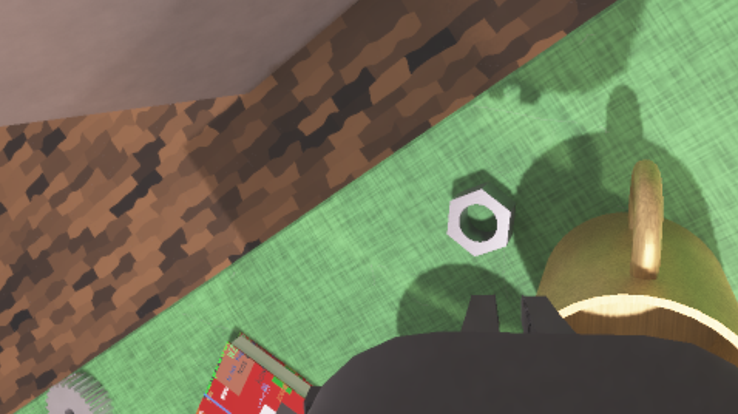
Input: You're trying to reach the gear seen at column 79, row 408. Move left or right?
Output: left
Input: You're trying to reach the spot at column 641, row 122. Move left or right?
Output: right
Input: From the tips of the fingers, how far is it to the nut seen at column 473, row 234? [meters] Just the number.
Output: 0.124
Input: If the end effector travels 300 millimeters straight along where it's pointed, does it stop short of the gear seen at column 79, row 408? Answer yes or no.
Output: no
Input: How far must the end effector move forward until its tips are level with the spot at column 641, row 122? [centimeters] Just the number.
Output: 10.7
